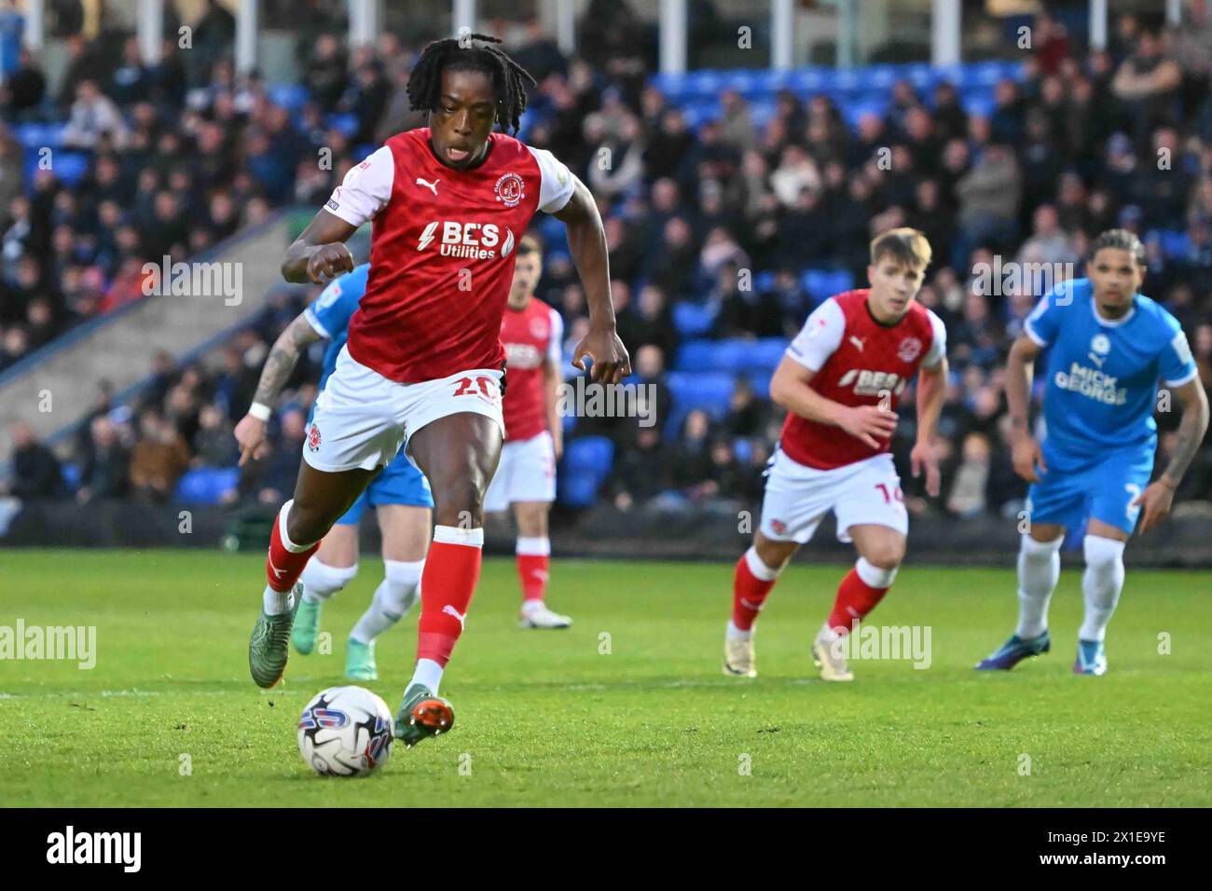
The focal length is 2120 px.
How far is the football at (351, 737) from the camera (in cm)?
652.7
